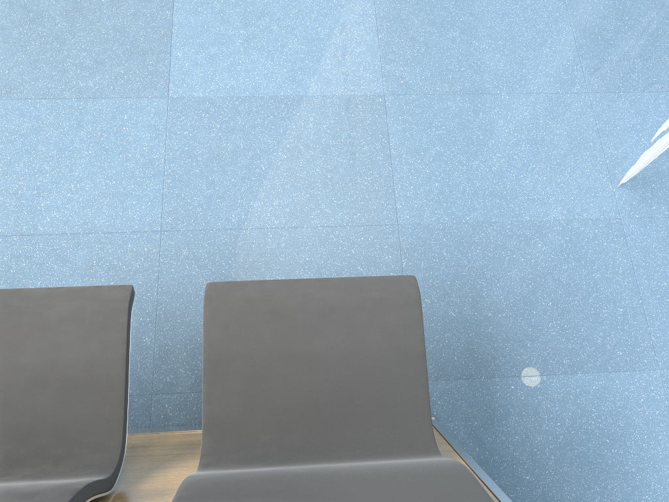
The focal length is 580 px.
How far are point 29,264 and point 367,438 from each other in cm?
115

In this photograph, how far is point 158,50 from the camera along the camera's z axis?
2.03 meters

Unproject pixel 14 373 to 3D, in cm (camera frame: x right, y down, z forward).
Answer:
(-68, 26, 122)

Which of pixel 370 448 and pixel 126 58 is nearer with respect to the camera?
pixel 370 448

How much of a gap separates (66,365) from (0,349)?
5.6 inches

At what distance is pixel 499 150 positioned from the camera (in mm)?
1962

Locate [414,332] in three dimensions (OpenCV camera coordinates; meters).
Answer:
(0.18, 0.18, 1.30)

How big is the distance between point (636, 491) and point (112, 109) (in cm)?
196

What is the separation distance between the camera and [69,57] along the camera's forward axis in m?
2.00

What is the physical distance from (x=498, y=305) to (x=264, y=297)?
0.80 metres

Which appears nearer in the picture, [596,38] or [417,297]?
[417,297]

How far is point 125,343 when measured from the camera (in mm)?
1253

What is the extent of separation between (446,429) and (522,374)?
0.28m

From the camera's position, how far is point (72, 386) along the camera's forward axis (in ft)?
4.02

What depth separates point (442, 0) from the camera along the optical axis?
2188 mm

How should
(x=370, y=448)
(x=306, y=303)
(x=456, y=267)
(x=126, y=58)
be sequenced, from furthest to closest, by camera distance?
(x=126, y=58) → (x=456, y=267) → (x=306, y=303) → (x=370, y=448)

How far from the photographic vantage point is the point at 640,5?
7.34 feet

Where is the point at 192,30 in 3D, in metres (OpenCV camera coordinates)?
(-0.51, -0.79, 2.07)

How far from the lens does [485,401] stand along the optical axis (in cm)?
166

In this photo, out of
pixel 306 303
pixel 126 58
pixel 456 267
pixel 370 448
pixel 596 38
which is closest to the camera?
pixel 370 448

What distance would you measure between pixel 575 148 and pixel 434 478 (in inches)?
55.9

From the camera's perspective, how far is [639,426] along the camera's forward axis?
1656 mm
